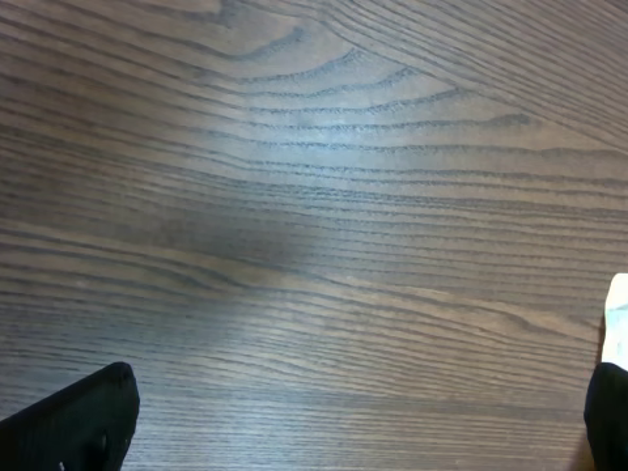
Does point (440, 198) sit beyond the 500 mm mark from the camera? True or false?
false

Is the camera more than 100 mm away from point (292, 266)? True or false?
true

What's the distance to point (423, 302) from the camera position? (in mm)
approx. 259 mm

